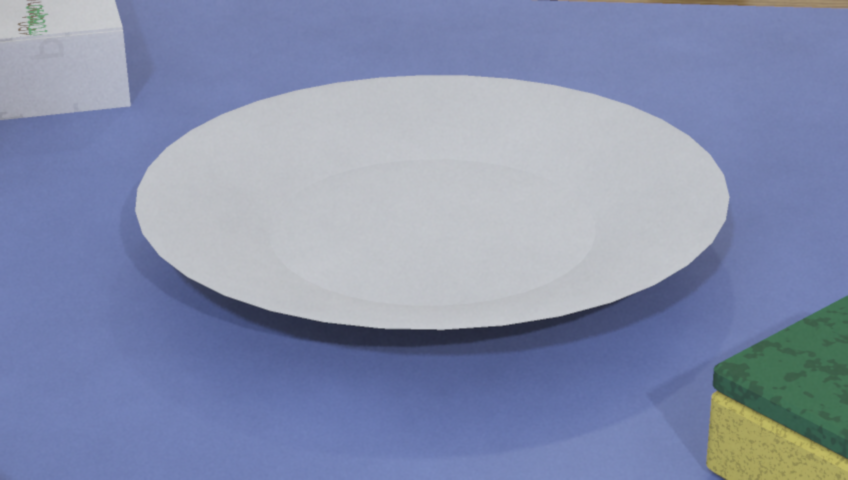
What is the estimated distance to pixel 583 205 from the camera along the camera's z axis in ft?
1.535

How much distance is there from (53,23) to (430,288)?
19.1 centimetres

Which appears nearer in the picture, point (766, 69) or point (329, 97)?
point (329, 97)

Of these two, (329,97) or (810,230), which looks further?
(329,97)

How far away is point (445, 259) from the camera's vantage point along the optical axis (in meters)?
0.439

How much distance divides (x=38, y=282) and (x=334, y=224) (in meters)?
0.083

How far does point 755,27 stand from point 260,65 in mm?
187

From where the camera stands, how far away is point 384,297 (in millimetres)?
421

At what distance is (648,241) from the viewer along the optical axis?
16.91 inches

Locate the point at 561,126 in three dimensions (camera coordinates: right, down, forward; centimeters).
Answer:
(4.2, -3.5, 49.8)

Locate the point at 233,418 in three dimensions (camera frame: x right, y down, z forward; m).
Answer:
(-0.044, 0.042, 0.378)

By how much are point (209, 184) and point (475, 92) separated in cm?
9.8

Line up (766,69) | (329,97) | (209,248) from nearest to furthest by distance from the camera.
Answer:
(209,248)
(329,97)
(766,69)

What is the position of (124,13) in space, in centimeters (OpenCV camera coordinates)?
(-11.7, -8.9, 63.5)

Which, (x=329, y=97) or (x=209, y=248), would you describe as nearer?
(x=209, y=248)

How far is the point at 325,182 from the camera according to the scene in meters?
0.484

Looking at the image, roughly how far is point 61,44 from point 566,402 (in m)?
0.238

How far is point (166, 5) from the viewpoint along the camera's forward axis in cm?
64.3

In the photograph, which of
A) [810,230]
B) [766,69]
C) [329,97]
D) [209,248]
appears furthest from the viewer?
[766,69]

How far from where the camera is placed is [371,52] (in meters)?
0.593

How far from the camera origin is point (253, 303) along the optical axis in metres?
0.391

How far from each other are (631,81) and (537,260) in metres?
0.146

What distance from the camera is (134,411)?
0.381 metres
